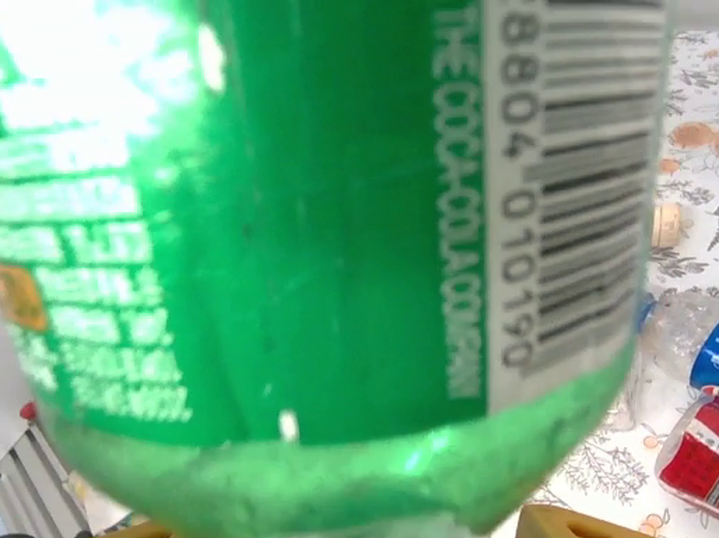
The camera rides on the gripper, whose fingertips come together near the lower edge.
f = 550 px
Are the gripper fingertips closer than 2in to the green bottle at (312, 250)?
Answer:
no
